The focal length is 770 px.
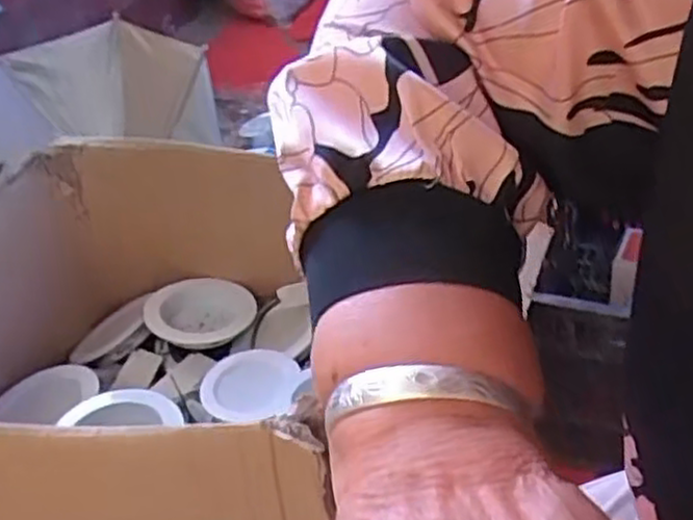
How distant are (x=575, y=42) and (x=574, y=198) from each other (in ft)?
0.24

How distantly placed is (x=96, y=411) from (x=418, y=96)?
695 millimetres

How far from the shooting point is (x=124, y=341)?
3.344 ft

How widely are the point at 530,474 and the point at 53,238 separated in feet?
2.94

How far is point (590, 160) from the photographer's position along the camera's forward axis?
0.938 feet

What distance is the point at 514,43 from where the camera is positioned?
265 mm

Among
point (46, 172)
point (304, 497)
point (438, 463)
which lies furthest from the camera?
point (46, 172)

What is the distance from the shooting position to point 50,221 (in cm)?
98.2

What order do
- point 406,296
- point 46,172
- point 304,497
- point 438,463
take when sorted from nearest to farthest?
point 438,463 < point 406,296 < point 304,497 < point 46,172

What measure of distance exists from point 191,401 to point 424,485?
73.9 cm

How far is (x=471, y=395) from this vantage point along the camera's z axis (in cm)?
21.2

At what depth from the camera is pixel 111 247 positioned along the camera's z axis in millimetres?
1038

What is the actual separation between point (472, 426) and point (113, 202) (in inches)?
34.44

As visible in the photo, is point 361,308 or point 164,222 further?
point 164,222

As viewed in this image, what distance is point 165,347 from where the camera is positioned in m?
1.01

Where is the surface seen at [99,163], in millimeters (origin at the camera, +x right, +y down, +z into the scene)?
(-300, -117, 979)

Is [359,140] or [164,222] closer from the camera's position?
[359,140]

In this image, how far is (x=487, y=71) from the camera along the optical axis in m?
0.27

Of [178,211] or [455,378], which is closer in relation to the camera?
[455,378]

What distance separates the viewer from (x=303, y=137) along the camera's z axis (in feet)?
0.89

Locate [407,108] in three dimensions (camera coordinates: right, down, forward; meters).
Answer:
(0.021, -0.051, 0.258)

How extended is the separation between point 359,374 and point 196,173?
0.79m

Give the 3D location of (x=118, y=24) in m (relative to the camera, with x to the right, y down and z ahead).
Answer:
(-0.417, -0.434, 1.476)
